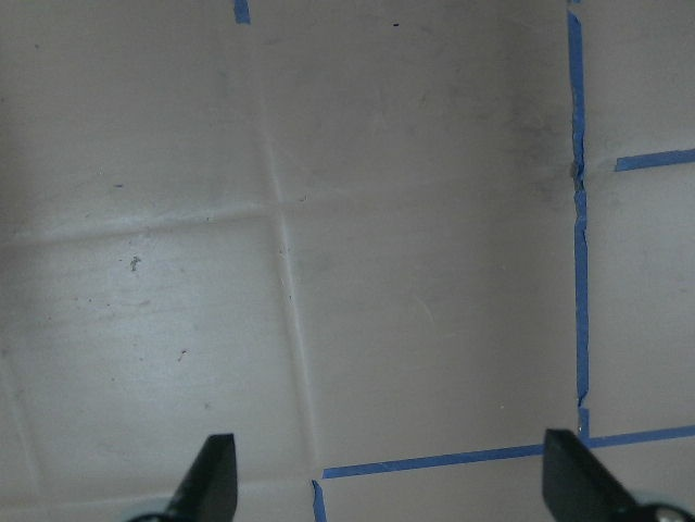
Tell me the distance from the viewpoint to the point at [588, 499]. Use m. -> about 0.118 metres
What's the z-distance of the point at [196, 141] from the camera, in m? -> about 0.392 metres
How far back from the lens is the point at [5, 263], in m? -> about 0.411 metres
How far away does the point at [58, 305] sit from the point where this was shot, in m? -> about 0.418 metres
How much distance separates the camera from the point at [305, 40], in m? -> about 0.378 metres
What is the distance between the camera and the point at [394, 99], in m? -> about 0.386 metres
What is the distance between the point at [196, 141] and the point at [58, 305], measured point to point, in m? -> about 0.180 metres
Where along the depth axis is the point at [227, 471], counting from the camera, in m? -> about 0.136 metres
